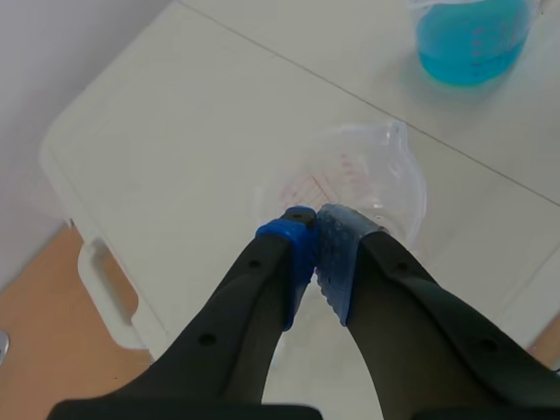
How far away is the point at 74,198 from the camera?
0.423m

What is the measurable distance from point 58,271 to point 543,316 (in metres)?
0.730

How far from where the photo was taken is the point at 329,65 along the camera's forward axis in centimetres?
36.8

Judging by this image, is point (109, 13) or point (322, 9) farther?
point (109, 13)

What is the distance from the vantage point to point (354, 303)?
98 millimetres

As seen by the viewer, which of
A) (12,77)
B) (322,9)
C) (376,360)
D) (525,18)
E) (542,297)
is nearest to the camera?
(376,360)

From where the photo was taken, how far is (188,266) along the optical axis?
333 mm

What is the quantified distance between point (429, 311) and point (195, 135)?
36.0cm

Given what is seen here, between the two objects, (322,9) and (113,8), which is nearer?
(322,9)

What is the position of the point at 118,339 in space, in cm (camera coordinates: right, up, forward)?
(-14.0, -11.3, 34.1)

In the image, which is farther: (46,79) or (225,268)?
(46,79)

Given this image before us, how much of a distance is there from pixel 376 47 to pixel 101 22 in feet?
1.547

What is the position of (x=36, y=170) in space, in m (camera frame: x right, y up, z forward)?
(-0.418, 0.067, 0.671)

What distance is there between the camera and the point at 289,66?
38.7 cm

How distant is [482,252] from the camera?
0.251 metres

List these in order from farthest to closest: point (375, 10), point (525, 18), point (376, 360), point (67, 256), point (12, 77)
point (67, 256) → point (12, 77) → point (375, 10) → point (525, 18) → point (376, 360)

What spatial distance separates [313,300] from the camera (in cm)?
28.2

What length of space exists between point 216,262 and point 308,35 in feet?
0.801

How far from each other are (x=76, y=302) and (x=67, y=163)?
0.988 ft

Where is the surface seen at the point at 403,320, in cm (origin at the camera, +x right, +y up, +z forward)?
(2.3, -2.1, 7.4)

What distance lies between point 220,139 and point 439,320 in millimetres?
340

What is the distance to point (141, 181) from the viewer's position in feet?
1.307

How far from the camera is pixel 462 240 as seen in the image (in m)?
0.259
